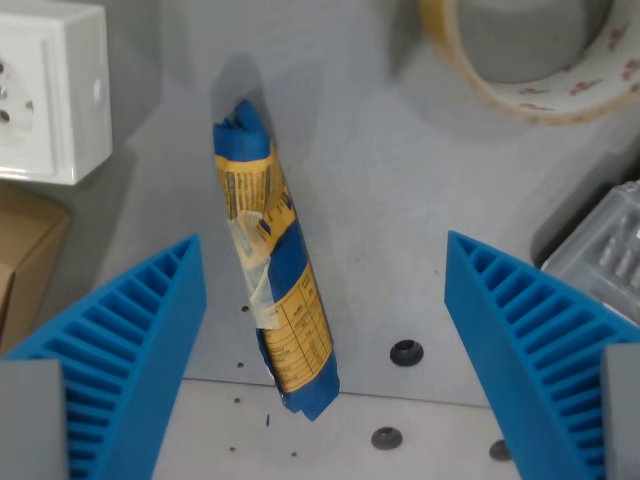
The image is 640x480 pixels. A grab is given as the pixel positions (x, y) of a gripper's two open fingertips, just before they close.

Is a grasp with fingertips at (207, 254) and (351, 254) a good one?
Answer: Yes

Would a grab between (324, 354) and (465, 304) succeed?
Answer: No

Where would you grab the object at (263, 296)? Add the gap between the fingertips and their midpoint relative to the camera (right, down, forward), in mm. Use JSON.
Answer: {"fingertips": [[231, 272], [330, 251]], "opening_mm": 49, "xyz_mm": [-20, 8, 288]}

